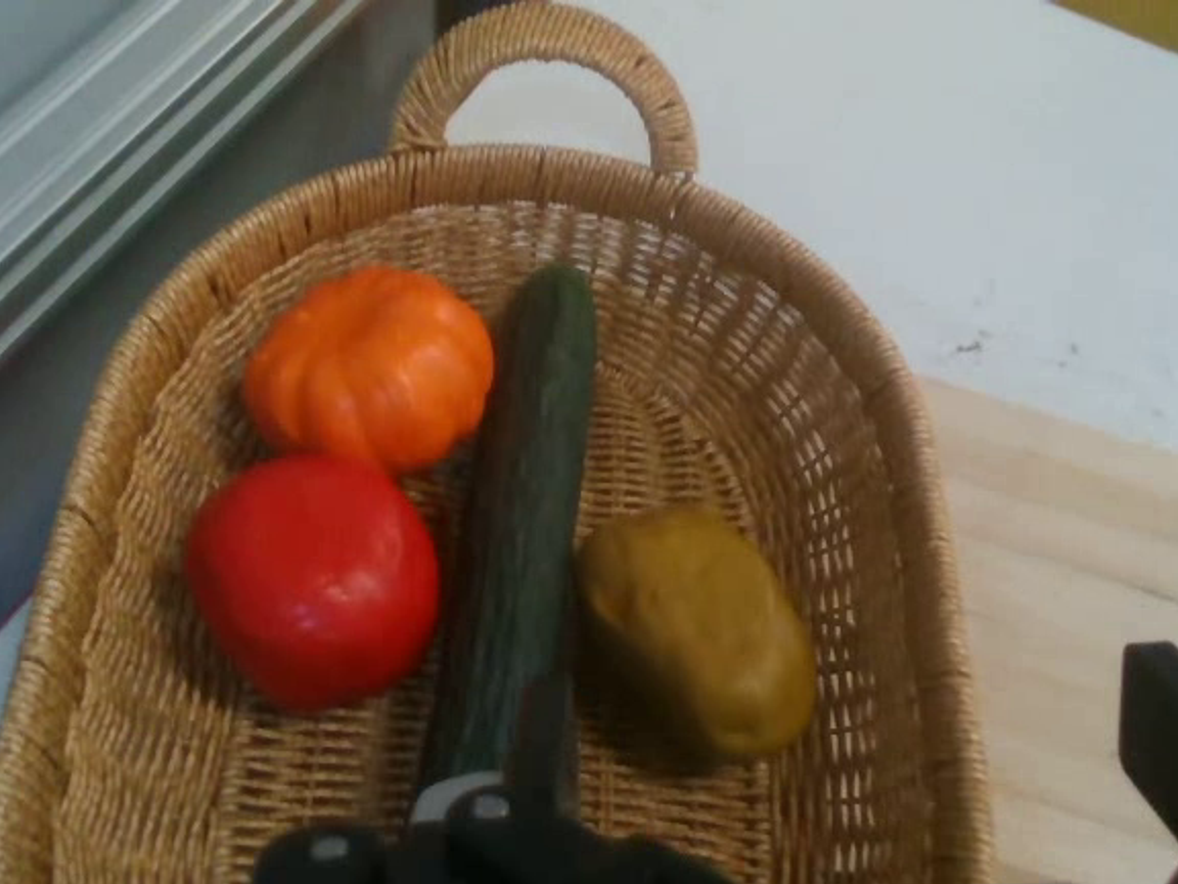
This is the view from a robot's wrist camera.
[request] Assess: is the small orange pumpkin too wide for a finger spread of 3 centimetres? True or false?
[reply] true
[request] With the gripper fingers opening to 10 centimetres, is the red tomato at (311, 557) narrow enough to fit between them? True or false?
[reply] true
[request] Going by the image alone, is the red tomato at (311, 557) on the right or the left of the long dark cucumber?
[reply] left
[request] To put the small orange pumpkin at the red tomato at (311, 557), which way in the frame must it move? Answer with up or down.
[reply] down
